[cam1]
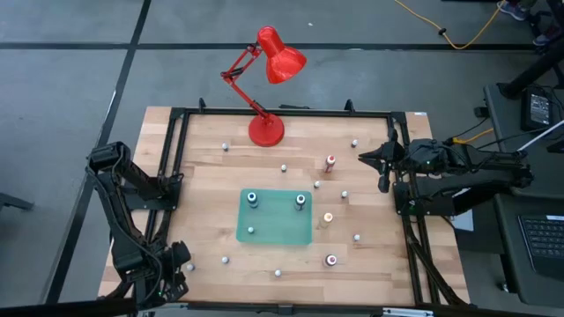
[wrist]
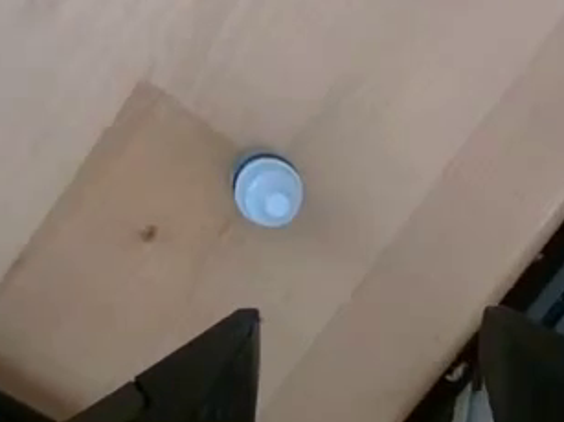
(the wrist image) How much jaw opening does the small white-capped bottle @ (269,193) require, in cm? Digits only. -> 1.9
